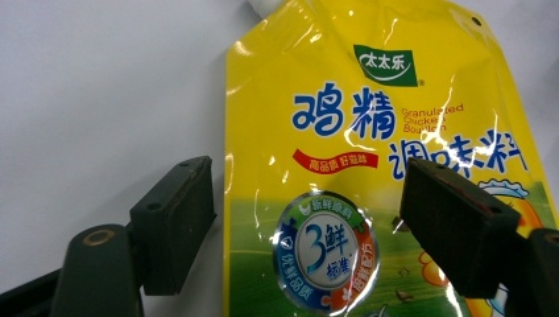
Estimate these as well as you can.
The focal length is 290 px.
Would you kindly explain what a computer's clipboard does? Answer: It temporarily holds copied or cut data so that it can be pasted elsewhere.
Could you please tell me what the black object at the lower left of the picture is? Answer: A gripper finger
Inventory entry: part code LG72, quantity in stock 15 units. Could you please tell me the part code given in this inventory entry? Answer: LG72
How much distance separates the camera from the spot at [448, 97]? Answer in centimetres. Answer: About 13.6 centimetres
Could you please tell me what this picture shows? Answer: A shiny yellow and green pouch of granulated chicken bouillon lies on a pale surface, with black gripper fingers on either side of it.
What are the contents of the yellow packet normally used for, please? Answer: Seasoning food
